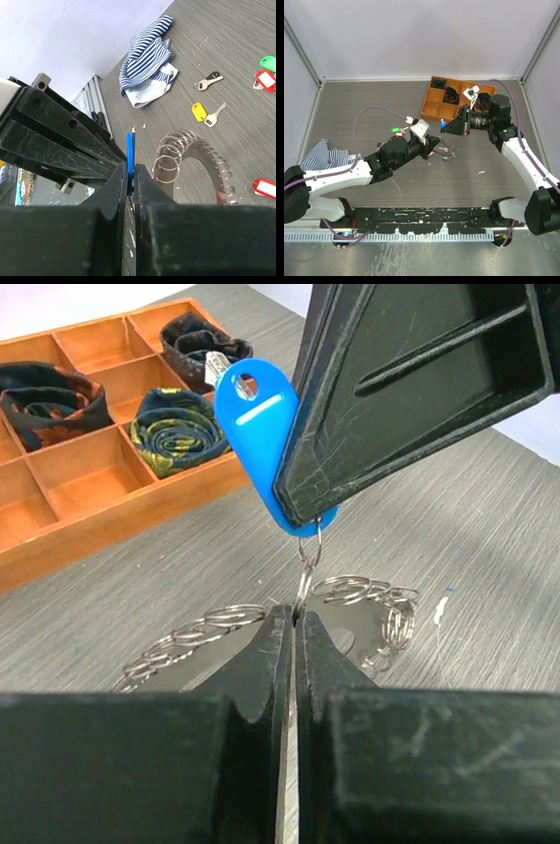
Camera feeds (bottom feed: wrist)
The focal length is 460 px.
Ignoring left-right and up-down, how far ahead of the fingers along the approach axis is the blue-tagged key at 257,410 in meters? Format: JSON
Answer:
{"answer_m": 0.019}
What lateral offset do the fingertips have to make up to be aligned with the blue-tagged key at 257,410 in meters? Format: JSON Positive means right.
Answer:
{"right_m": -0.008}
